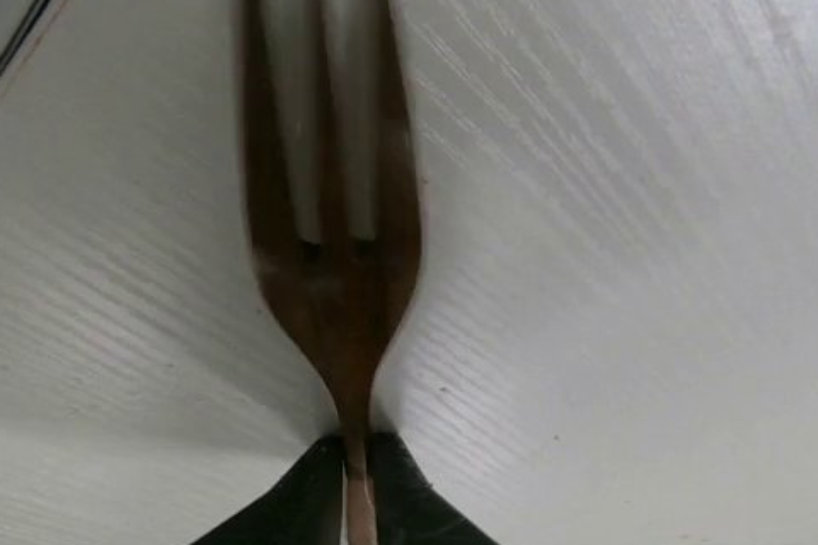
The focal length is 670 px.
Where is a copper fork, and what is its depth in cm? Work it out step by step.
Position in the image: (338, 292)
Opposite edges: (260, 282), (416, 275)
Apparent size = sqrt((416 - 260)^2 + (282 - 275)^2) = 156 px
Real size: about 2.4 cm
Depth = focal length * real size / apparent size = 670 * 2.4 / 156 = 10.3 cm
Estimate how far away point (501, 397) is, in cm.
13.4
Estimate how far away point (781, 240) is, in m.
0.103
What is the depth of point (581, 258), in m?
0.105
